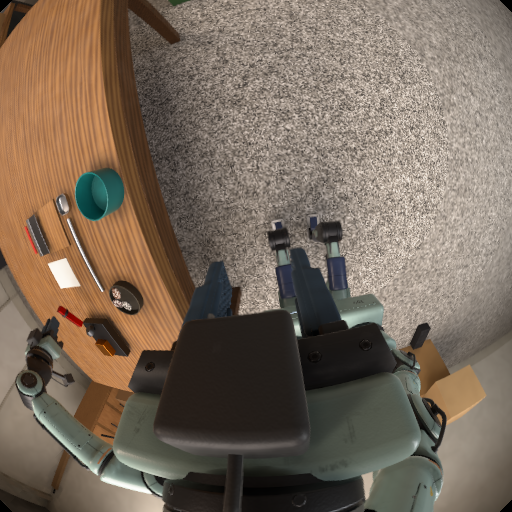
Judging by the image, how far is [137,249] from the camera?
16.81 inches

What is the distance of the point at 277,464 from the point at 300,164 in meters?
1.156

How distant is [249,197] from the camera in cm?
113.6

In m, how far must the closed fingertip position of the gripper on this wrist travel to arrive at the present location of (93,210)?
0.421

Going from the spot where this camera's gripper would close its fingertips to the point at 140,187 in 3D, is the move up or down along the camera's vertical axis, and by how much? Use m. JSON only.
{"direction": "up", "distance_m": 0.163}

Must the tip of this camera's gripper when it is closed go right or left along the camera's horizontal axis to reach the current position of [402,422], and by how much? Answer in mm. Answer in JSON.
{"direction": "right", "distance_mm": 35}

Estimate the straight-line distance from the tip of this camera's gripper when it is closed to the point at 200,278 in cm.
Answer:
131.5

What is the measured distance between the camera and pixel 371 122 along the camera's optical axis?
0.882 metres

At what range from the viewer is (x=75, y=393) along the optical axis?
249.4 centimetres

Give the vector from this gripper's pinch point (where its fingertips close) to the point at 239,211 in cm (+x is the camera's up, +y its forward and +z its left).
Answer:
(26.1, 101.9, 9.5)

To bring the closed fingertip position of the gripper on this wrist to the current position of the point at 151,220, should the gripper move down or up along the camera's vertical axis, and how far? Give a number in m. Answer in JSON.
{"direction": "up", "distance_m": 0.093}

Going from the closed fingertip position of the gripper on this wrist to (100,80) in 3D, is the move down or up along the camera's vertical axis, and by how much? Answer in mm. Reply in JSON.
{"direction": "up", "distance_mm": 371}

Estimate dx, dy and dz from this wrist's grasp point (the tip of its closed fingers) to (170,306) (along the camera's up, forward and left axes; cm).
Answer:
(-11.7, 34.3, 21.9)

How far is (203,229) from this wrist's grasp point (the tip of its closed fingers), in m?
1.139

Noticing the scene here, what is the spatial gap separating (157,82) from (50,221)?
0.970m

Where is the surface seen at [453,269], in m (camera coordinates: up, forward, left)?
(-0.116, 1.273, -1.698)

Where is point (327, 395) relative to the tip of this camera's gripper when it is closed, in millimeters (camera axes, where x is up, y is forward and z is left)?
(-28, -109, -18)

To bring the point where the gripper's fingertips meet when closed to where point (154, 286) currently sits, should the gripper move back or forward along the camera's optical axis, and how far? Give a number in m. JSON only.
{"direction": "forward", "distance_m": 0.315}

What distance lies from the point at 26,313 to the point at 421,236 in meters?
5.165

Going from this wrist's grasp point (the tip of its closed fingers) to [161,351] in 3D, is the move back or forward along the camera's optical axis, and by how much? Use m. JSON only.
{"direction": "back", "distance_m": 0.084}
